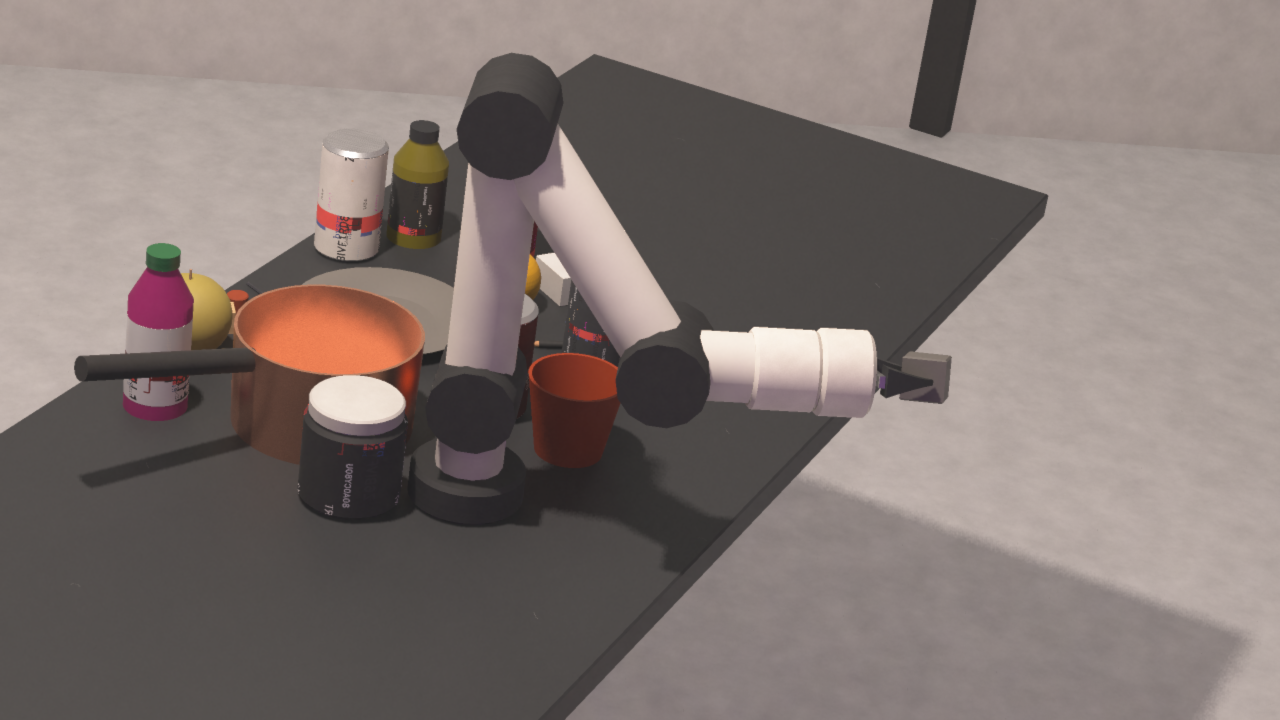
The straight-line distance between the spot at [508, 159] and the cup at [572, 408] is 0.31 m.
The distance from the camera to the bottle at [418, 189] comes out to 2.84 m.
Seen from the camera, the can at [351, 195] lies at a depth of 2.79 m.
The 3D distance between the bottle at [418, 189] and the can at [351, 195] comes to 0.08 m.
The estimated distance from the spot at [703, 420] to the spot at [198, 92] is 2.88 m.
Of the two, the spot at [703, 420] and the spot at [198, 92], the one nearest the camera is the spot at [703, 420].
The spot at [508, 159] lies at roughly 2.26 m from the camera.
The distance from the camera to the cup at [572, 408] comes out to 2.49 m.
